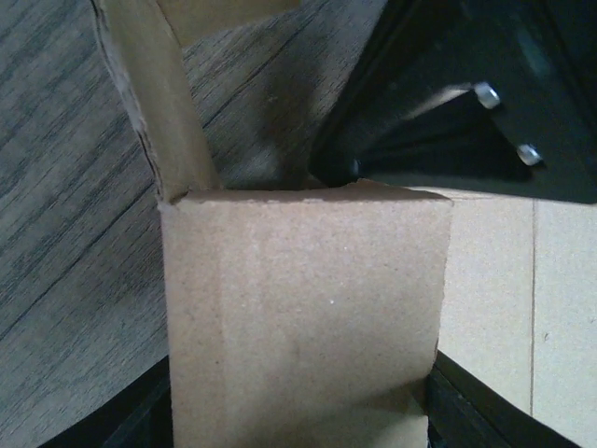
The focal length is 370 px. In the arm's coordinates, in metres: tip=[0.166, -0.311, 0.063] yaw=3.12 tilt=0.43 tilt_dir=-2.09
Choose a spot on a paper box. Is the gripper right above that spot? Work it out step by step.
Paper box: at (303, 294)
Where the gripper would land: (304, 360)
Error right in the image ≈ -0.007 m
Error up in the image ≈ 0.025 m
Image right, in the arm's axes = (cos(yaw), sin(yaw)) = (cos(3.12), sin(3.12)) = (-1.000, 0.022)
Image up, in the arm's axes = (-sin(yaw), cos(yaw)) = (-0.022, -1.000)
Move = error right × image right + error up × image up = -0.007 × (-1.000, 0.022) + 0.025 × (-0.022, -1.000) = (0.006, -0.025) m
New position = tip + move = (0.166, -0.311) + (0.006, -0.025) = (0.172, -0.336) m
Distance to move = √(0.006² + (-0.025)²) = 0.026 m
Lined up (within 0.02 m)? 0.026 ≥ 0.02, so no
